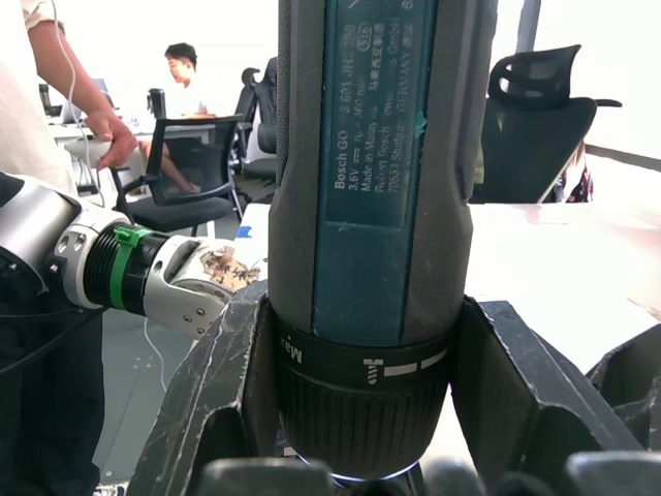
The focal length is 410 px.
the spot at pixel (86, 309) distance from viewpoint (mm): 274
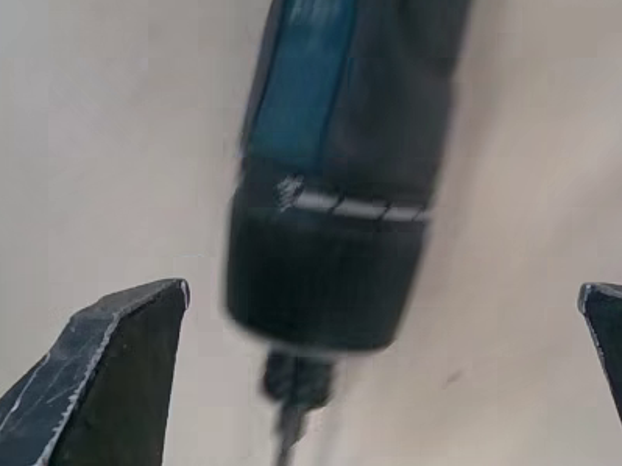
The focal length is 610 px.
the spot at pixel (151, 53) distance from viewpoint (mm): 137
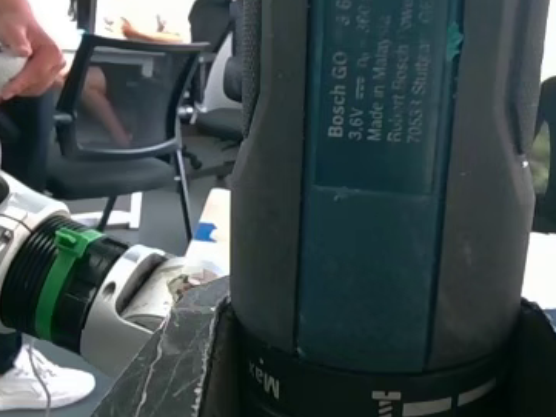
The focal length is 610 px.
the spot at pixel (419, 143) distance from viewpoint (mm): 63
